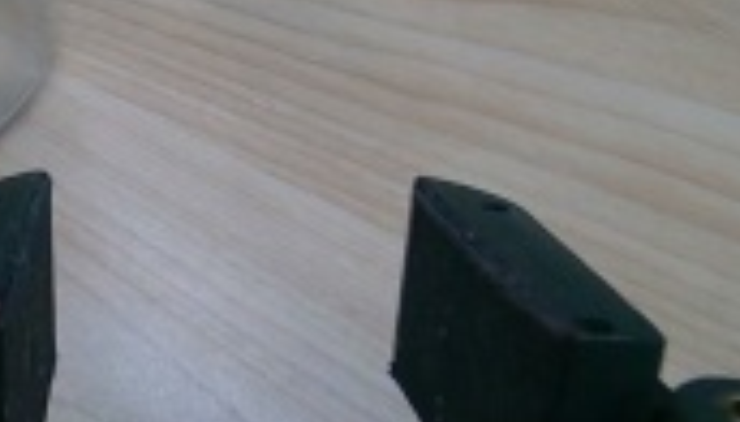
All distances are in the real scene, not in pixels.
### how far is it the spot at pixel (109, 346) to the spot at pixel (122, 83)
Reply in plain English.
About 5.7 cm.

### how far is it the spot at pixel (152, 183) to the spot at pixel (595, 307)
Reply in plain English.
About 9.4 cm.

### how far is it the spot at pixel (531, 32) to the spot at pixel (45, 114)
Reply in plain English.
About 10.0 cm.

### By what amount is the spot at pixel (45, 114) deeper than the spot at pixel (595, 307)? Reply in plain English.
Looks like 8.0 cm.

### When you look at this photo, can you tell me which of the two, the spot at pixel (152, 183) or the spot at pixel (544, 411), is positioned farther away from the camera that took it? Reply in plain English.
The spot at pixel (152, 183), it's more distant.

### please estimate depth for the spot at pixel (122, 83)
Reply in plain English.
About 17.0 cm.

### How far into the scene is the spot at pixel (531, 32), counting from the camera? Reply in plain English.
Depth: 20.2 cm.

